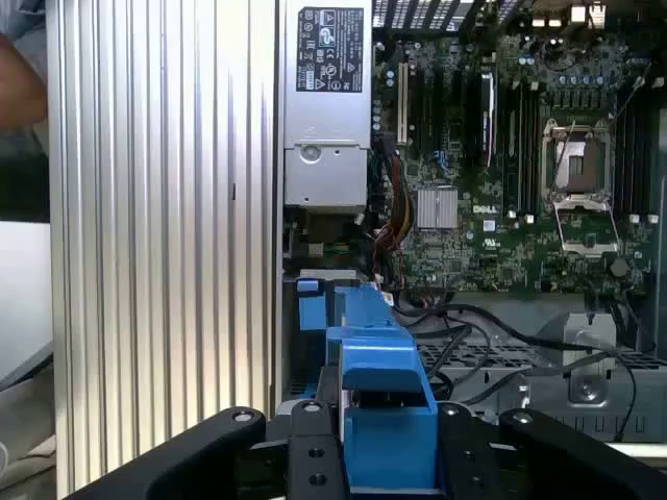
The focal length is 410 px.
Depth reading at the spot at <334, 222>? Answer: 456 millimetres
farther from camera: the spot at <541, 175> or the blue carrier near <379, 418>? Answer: The spot at <541, 175>
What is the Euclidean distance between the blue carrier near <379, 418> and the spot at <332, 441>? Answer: 12 millimetres
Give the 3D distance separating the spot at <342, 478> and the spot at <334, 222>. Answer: 384 millimetres
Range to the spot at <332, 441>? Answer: 94 millimetres
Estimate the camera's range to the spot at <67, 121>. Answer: 478 millimetres
